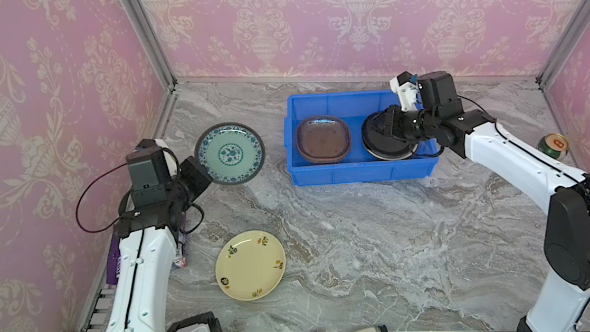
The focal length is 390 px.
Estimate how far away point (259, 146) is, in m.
0.90
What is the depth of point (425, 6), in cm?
106.6
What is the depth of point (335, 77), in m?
1.28
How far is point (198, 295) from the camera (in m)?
0.84
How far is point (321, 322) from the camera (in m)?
0.80
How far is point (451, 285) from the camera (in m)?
0.84
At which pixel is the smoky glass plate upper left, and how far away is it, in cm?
(320, 139), 105.9 cm
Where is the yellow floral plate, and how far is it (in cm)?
(250, 264), 86.8 cm
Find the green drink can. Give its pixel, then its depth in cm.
(557, 145), 93.8 cm
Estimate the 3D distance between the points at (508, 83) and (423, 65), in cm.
27.4
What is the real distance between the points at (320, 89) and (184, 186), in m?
0.59
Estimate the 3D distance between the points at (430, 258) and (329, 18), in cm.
67.6
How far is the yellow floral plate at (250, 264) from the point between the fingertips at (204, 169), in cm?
23.6
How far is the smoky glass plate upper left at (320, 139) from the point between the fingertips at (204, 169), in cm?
32.7
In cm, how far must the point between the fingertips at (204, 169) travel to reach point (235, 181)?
7.1
